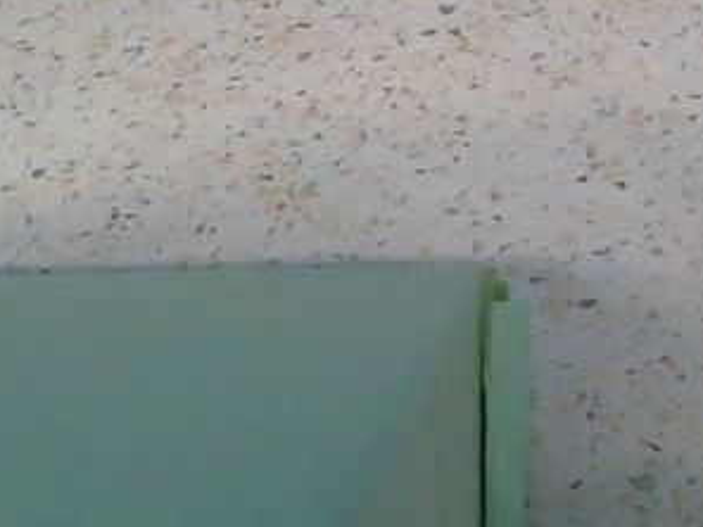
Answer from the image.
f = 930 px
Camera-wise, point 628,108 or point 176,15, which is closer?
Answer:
Point 628,108 is in front.
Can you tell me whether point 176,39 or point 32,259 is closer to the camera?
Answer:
It's point 32,259.
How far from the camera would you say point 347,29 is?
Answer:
Estimated at 0.246 m.
